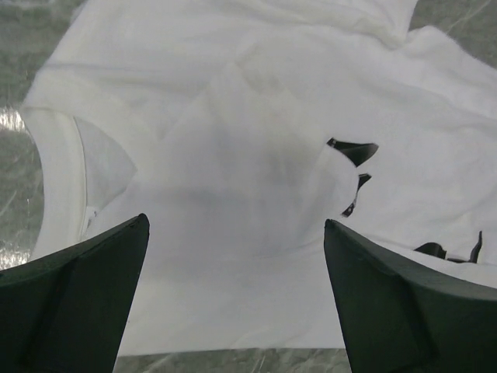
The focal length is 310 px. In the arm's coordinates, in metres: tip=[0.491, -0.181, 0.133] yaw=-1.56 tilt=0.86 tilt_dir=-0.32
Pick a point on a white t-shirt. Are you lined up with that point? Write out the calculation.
White t-shirt: at (190, 113)
Going straight down, the gripper lands at: (194, 198)
Error right in the image ~ -0.003 m
Error up in the image ~ 0.070 m
Image right, in the arm's axes = (cos(yaw), sin(yaw)) = (cos(-1.56), sin(-1.56)) = (0.011, -1.000)
Image up, in the arm's axes = (-sin(yaw), cos(yaw)) = (1.000, 0.011)
Move = error right * image right + error up * image up = -0.003 * (0.011, -1.000) + 0.070 * (1.000, 0.011) = (0.070, 0.004) m
New position = tip + move = (0.491, -0.181) + (0.070, 0.004) = (0.561, -0.177) m
Distance to move = sqrt(0.070**2 + 0.004**2) = 0.070 m
Lined up (within 0.02 m)? 0.070 >= 0.02, so no
